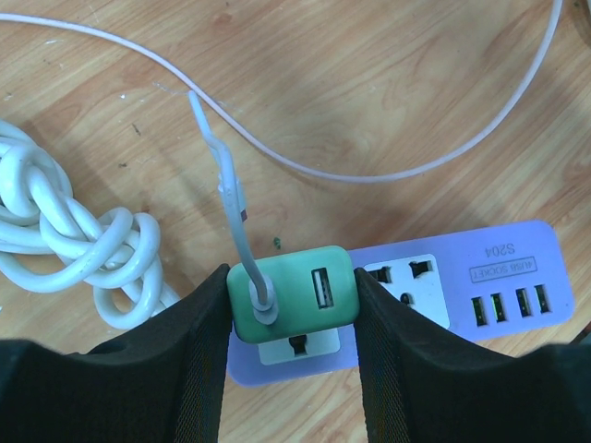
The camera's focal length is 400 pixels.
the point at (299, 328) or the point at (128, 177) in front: the point at (299, 328)
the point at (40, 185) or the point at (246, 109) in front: the point at (40, 185)
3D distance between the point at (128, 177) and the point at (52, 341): 8.3 cm
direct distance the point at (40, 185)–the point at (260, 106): 10.6 cm
